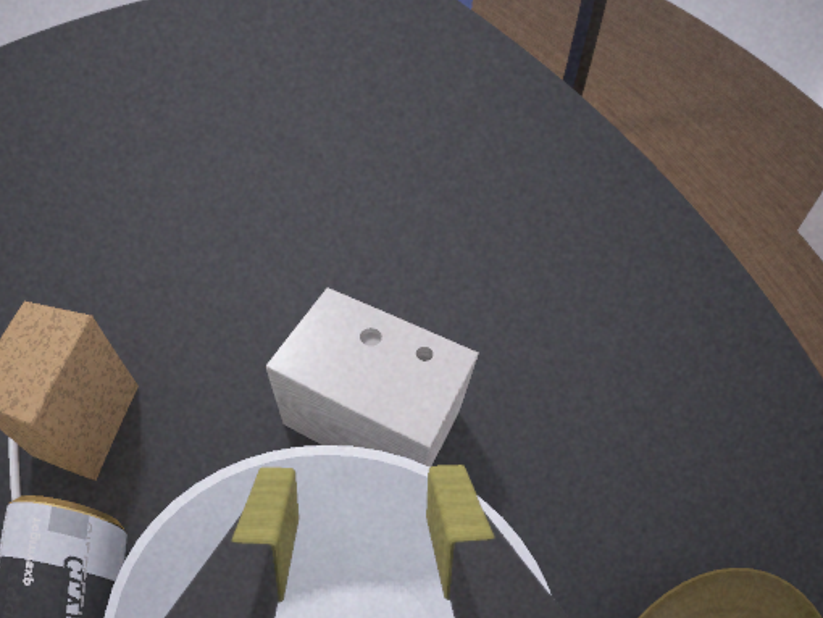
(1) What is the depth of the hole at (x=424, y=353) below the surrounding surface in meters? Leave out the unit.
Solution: 0.008
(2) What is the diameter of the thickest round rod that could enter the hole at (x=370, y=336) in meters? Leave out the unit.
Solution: 0.011
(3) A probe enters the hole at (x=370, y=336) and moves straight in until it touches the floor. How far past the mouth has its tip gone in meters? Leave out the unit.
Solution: 0.005
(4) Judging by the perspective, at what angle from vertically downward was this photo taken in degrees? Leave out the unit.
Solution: 39
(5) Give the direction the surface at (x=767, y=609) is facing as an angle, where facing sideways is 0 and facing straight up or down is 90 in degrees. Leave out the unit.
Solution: 61
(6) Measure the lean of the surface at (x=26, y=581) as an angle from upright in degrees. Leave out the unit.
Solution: 84
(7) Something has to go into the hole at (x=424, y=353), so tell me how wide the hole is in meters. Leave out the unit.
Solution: 0.009
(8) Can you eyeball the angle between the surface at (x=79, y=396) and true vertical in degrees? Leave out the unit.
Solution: 0
